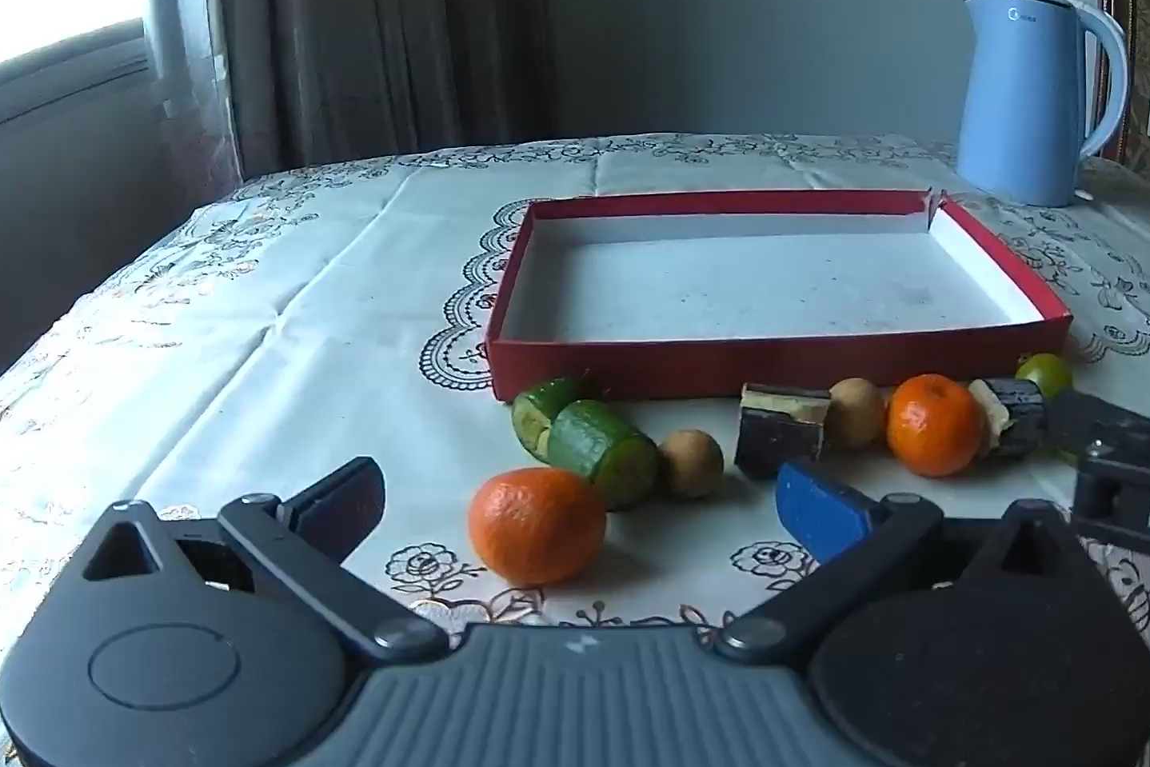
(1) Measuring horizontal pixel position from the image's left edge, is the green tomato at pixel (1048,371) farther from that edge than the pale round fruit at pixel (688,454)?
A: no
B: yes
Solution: B
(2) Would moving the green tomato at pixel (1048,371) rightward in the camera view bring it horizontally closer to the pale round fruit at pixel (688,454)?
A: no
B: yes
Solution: A
